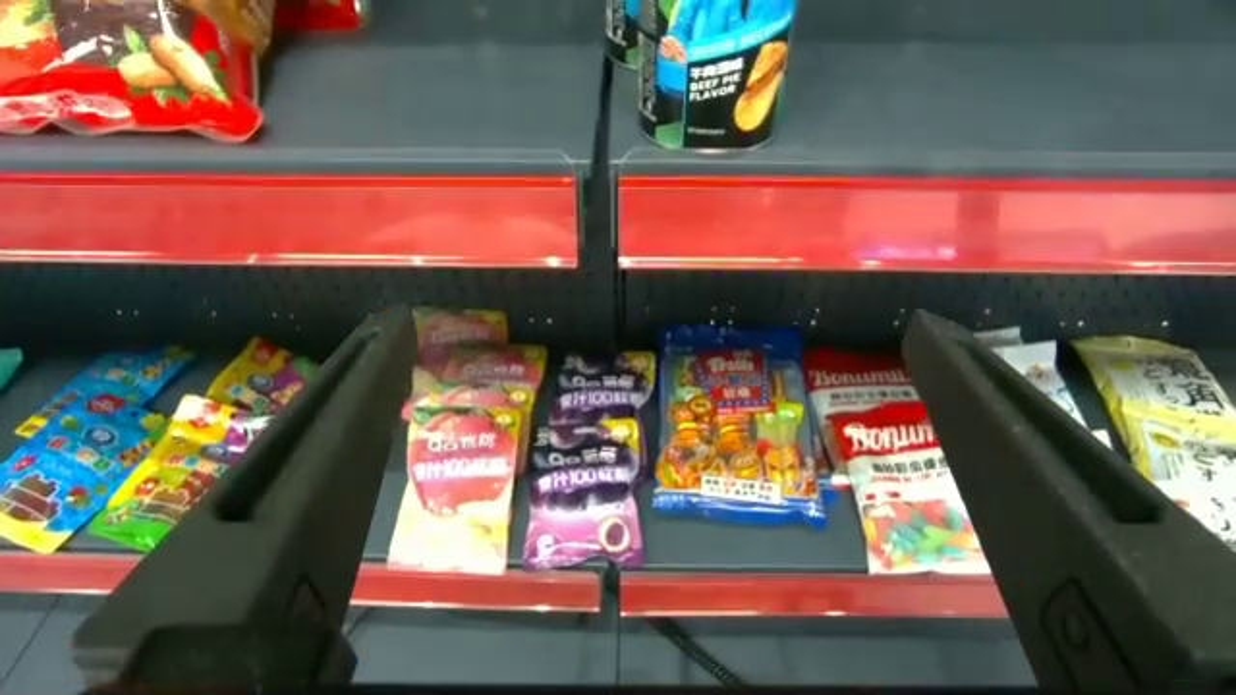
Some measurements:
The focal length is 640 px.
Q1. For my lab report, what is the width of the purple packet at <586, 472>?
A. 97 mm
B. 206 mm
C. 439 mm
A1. A.

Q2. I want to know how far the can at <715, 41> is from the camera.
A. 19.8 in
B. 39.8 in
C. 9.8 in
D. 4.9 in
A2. C.

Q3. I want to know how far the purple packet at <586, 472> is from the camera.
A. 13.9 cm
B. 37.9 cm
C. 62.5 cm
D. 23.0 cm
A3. C.

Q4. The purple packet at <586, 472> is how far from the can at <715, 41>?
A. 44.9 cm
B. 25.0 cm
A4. A.

